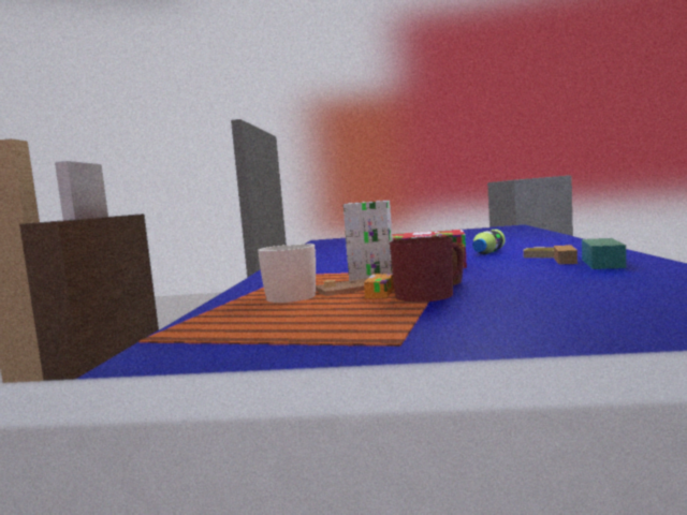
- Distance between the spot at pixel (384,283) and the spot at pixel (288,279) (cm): 15.5
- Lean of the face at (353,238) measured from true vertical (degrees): 0
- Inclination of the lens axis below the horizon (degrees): 7
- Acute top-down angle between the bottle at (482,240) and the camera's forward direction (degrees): 35
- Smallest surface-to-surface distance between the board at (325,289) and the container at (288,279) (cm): 0.9
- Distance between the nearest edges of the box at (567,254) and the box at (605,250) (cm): 1.5
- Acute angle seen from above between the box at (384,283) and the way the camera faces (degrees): 15
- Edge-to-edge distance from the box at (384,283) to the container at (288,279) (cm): 9.0
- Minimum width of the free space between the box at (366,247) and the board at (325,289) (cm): 1.9
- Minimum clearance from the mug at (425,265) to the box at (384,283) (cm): 1.0
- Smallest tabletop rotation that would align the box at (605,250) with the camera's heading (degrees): 17
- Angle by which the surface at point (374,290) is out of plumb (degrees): 0
